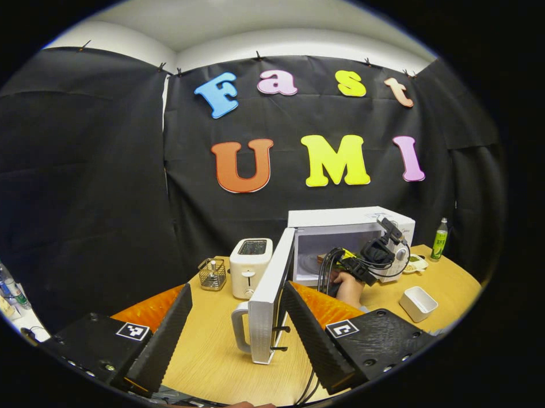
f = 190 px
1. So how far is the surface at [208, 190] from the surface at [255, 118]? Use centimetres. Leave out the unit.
51.9
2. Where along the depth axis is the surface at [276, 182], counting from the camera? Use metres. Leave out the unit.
0.926
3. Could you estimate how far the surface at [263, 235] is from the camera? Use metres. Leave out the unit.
0.931
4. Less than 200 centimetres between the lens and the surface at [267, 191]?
Yes
